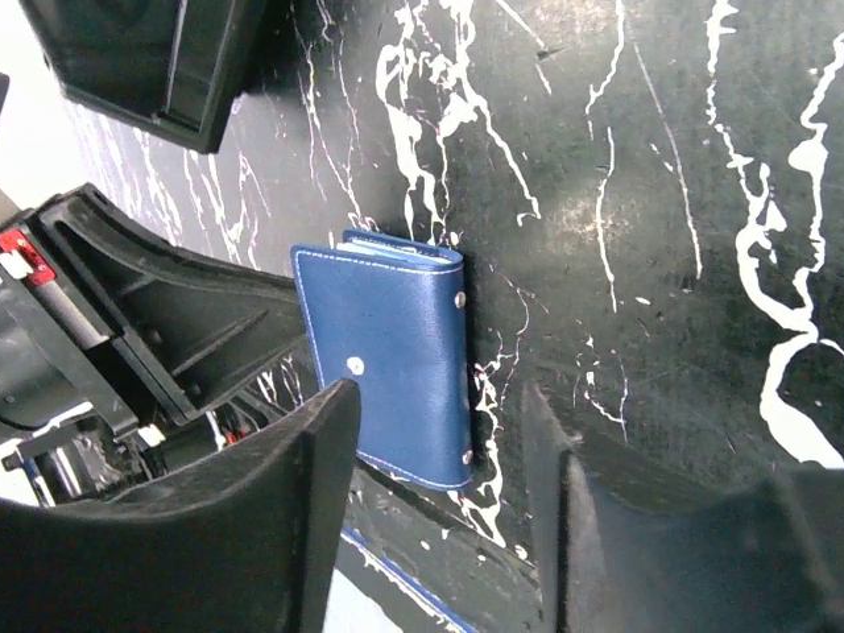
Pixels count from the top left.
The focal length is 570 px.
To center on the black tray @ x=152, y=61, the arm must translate left.
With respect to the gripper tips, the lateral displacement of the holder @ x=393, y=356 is 22 mm to the left.
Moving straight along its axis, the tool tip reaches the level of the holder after 57 mm.
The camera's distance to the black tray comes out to 280 mm.
